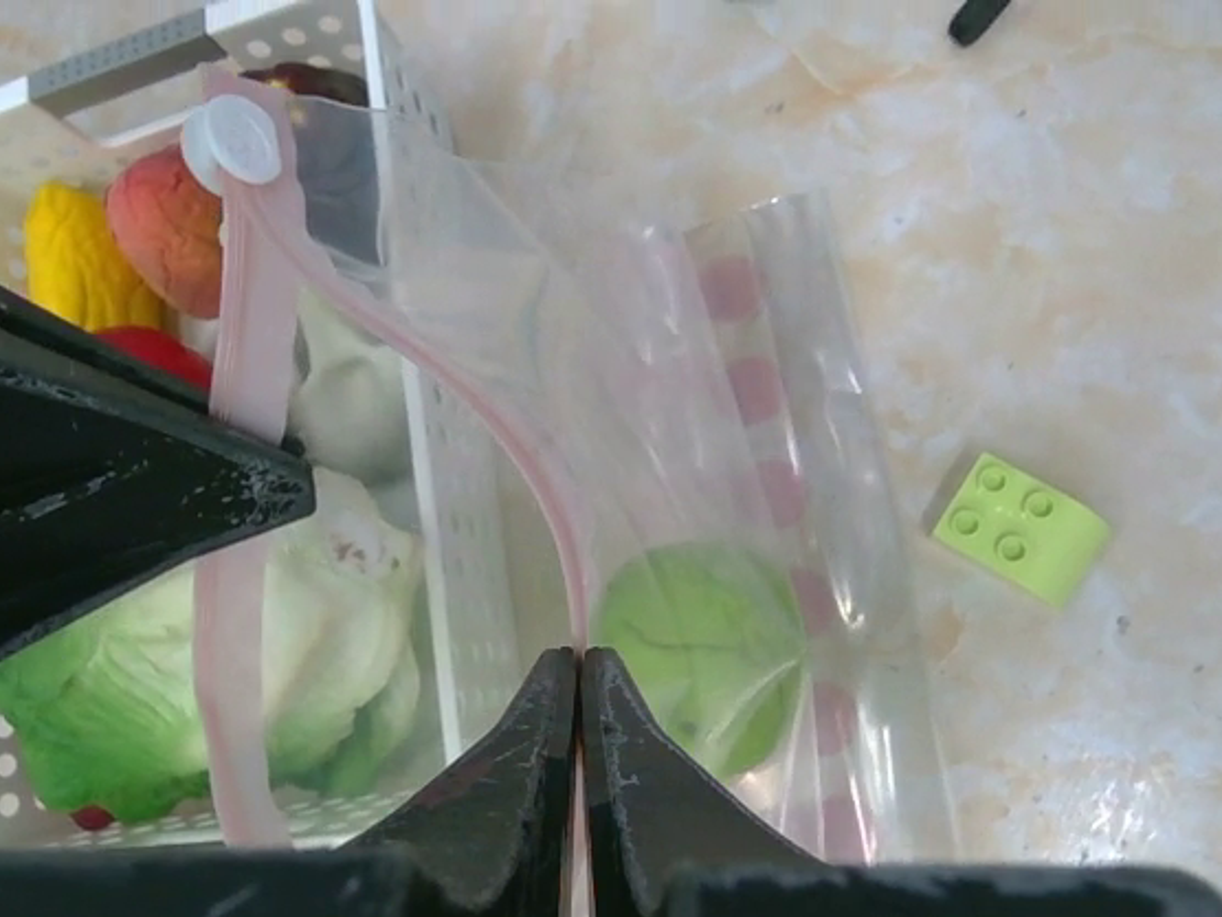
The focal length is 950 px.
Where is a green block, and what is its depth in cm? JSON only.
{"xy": [1016, 526], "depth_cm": 30.2}
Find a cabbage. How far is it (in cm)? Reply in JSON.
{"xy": [91, 693], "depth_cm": 28.9}
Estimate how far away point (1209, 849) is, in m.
0.29
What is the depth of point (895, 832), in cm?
32.1
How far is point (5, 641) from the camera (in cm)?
16.6
